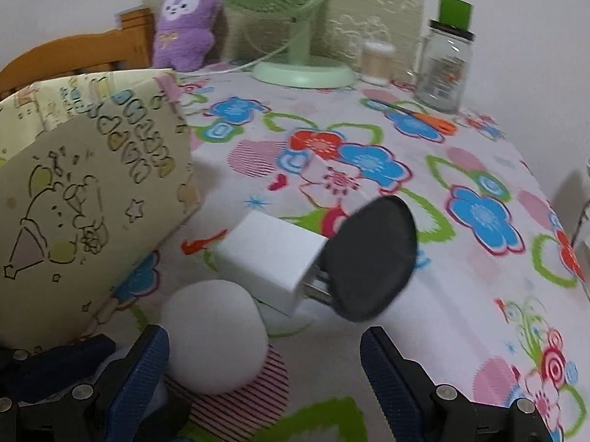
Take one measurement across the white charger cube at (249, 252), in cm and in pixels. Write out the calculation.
True span ≈ 4.9 cm
Edges: (218, 240), (306, 276)
Span in pixels = sqrt((306 - 218)^2 + (276 - 240)^2) = 95 px
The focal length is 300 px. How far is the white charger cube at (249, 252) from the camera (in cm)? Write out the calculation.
Depth = focal length * true span / span in pixels = 300 * 4.9 / 95 = 15.5 cm
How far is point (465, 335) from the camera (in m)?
0.14
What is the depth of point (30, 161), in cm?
8.5
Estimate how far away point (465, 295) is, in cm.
15.6
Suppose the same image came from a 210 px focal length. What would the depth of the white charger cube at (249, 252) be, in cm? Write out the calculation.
Depth = focal length * true span / span in pixels = 210 * 4.9 / 95 = 10.8 cm
